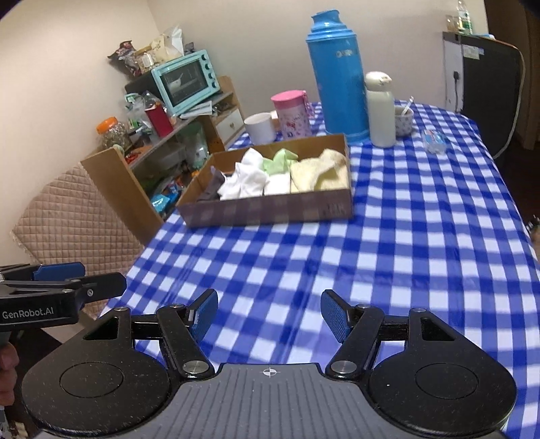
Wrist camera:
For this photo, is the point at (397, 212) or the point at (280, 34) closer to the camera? point at (397, 212)
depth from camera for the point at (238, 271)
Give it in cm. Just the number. 40.7
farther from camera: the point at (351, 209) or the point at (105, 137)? point at (105, 137)
